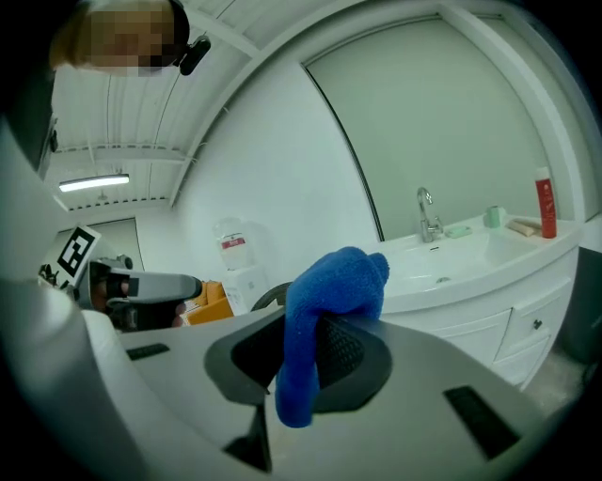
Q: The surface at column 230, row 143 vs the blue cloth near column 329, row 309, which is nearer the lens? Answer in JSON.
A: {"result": "blue cloth near column 329, row 309"}
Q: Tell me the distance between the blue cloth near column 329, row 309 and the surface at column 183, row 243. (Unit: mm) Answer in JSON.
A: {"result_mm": 4019}
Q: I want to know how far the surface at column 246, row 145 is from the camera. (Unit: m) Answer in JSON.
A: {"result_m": 1.237}
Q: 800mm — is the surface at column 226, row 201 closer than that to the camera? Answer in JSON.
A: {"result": false}
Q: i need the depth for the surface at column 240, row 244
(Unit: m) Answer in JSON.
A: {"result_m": 1.199}
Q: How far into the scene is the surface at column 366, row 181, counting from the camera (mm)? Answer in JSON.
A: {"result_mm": 868}
